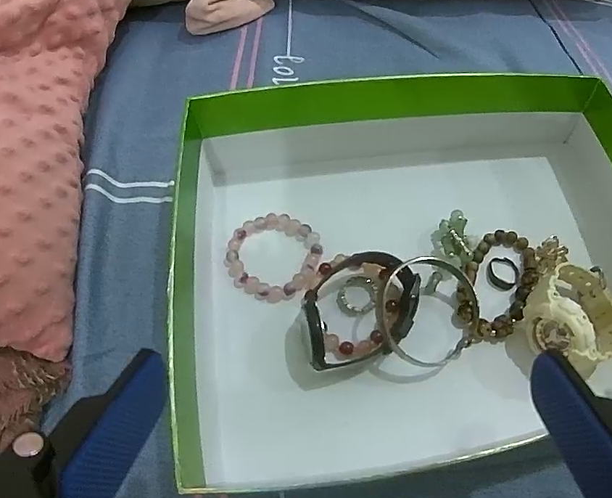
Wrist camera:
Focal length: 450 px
Relative to the camera, the spot at pixel (265, 116) sits at a depth of 26.1 centimetres.
The distance from the camera to the spot at pixel (415, 146) is 29.3 centimetres.
When the spot at pixel (383, 393) and the spot at pixel (307, 187) are compared by distance to the camera, the closer is the spot at pixel (383, 393).
For the spot at pixel (520, 262) versus the spot at pixel (267, 454), closer to the camera is the spot at pixel (267, 454).
The distance from the spot at pixel (520, 262) to the spot at pixel (415, 146) is 10.6 centimetres.
The straight-line distance between the spot at pixel (1, 427) and the spot at pixel (383, 393) is 22.6 centimetres.
The spot at pixel (307, 187) and the spot at pixel (267, 454) sit about 17.0 centimetres from each other.
The spot at pixel (1, 427) has a depth from the camera of 20.3 centimetres.
